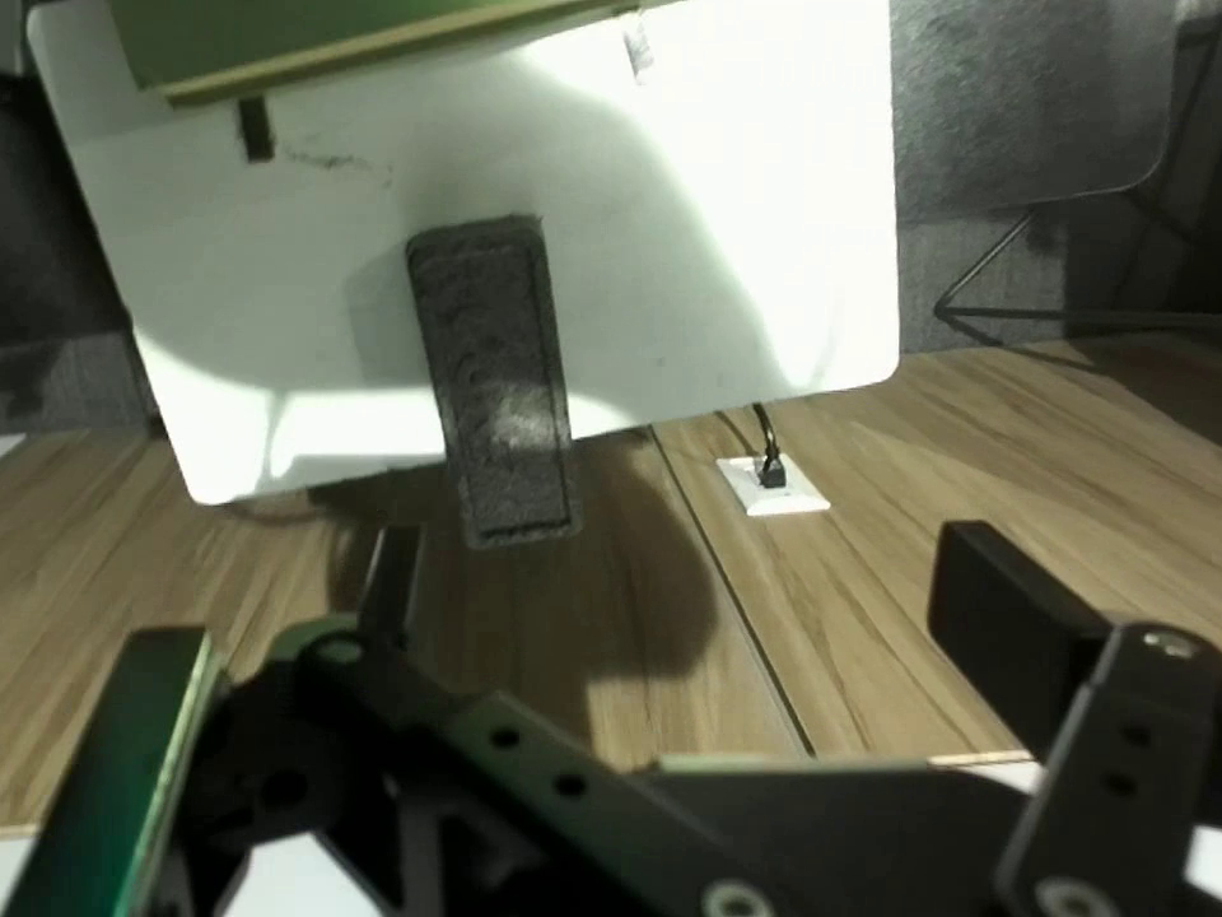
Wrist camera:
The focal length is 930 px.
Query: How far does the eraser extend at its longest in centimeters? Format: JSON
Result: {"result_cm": 12.5}
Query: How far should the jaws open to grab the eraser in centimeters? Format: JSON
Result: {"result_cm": 4.9}
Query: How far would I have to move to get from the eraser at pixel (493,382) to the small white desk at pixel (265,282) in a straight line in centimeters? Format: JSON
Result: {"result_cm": 10.0}
